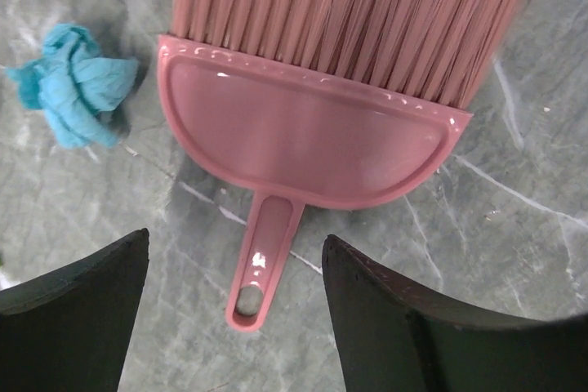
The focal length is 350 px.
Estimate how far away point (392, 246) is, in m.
0.166
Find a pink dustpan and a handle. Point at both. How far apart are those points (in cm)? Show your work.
Pink dustpan: at (309, 136), depth ≈ 14.3 cm
Handle: at (274, 211), depth ≈ 15.9 cm
Gap across the image ≈ 3.4 cm
Depth gap = 15.9 − 14.3 = 1.6 cm
Straight-line distance = √(gap across the image² + depth gap²) = √(3.4² + 1.6²) = 3.8 cm
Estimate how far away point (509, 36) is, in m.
0.128
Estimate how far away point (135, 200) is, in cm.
16.9
